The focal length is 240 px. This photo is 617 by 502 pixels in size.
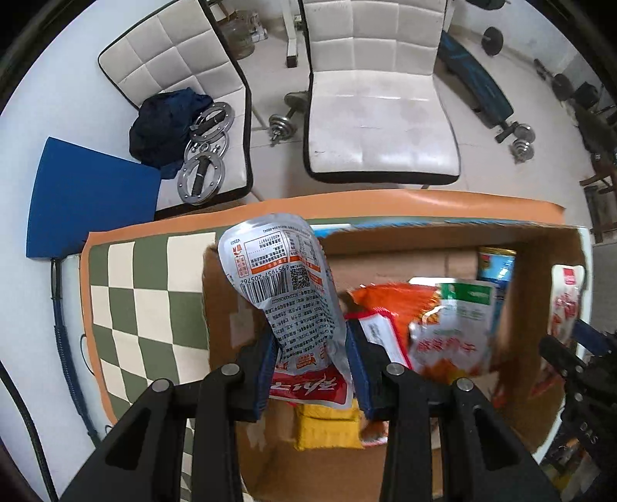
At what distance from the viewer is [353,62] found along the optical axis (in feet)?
1.91

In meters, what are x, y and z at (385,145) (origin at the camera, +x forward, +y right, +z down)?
(0.577, 0.210, -0.333)

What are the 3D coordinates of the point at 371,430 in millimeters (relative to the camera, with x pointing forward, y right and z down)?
(188, 62, 164)

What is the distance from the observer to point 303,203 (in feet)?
0.77

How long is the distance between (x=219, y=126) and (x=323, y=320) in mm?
832

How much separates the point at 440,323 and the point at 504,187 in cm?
127.6

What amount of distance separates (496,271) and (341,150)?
1.777ft

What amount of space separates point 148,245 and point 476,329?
0.40m

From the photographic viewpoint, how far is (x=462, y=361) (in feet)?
0.61

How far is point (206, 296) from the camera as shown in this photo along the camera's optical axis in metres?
0.15

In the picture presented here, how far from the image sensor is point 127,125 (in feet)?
1.87

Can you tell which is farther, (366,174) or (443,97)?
(443,97)

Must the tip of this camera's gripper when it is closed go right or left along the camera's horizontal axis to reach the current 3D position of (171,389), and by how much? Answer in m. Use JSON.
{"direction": "left", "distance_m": 0.047}

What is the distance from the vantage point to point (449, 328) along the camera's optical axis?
7.58 inches

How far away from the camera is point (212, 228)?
25.3cm

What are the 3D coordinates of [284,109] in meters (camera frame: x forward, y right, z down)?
(1.103, -0.140, -0.859)

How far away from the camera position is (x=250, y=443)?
0.17 m

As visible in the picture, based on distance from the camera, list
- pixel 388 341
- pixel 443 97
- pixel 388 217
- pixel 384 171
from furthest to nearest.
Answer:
1. pixel 443 97
2. pixel 384 171
3. pixel 388 217
4. pixel 388 341

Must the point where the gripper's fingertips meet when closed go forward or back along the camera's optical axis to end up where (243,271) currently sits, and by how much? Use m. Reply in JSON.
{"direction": "back", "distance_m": 0.025}

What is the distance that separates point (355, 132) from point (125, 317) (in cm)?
69.7

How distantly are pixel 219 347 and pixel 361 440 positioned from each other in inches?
6.64

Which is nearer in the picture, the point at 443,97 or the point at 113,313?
the point at 113,313

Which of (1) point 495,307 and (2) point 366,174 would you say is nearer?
(1) point 495,307

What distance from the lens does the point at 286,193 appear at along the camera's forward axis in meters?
1.05

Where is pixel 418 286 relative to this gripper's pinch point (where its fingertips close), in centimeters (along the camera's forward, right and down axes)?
(6.4, 9.7, -1.6)

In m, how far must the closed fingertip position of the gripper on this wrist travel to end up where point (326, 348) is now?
0.02

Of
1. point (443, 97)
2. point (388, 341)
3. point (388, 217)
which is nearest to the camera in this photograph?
point (388, 341)
